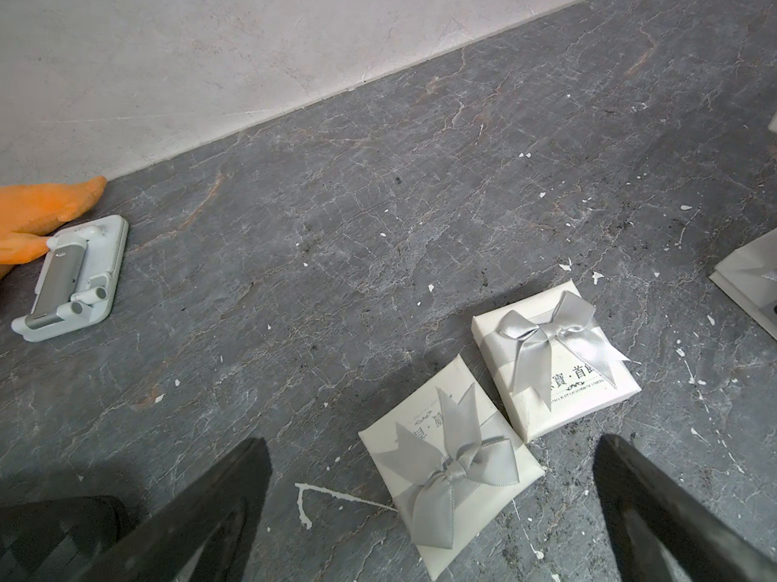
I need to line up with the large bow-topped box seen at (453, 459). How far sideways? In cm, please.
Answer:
right: 1.2
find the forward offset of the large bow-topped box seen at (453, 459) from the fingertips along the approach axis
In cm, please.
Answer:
5.4
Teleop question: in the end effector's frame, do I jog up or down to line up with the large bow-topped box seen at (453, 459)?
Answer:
down
